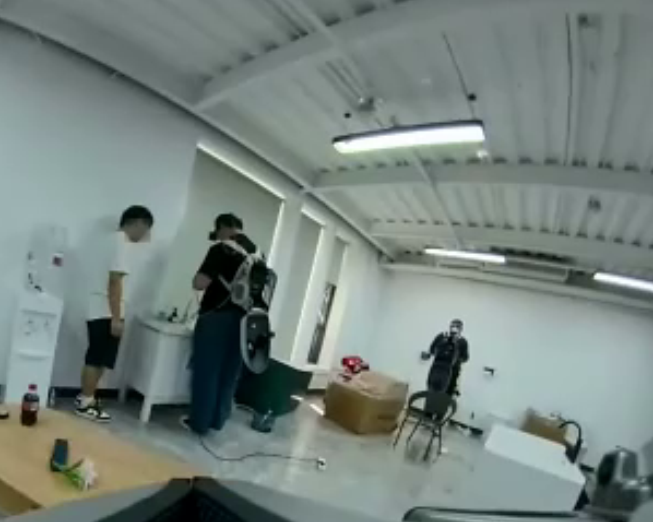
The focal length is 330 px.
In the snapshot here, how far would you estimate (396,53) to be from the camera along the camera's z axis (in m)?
2.273

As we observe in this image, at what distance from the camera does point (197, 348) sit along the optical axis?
2.223 metres

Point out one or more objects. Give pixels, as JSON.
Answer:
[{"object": "water dispenser", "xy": [33, 343]}]

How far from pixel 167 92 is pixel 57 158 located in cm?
111.5

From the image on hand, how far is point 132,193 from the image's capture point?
2.429m

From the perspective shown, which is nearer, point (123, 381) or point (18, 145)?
point (18, 145)

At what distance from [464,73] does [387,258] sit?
14.249ft

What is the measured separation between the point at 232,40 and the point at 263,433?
328.4 cm

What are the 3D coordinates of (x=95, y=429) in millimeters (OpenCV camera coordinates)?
(-847, 644, 931)

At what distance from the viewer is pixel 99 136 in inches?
84.92

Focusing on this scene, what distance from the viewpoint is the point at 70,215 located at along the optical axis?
1.971 meters

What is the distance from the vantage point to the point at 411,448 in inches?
144.14

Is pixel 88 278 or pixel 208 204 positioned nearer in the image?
pixel 88 278

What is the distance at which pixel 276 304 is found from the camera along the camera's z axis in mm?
4255

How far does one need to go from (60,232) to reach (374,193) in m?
4.008

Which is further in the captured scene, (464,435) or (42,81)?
(464,435)

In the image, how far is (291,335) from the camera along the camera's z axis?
190.42 inches

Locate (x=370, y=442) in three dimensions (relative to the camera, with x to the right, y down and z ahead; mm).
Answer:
(592, 1965, 3485)
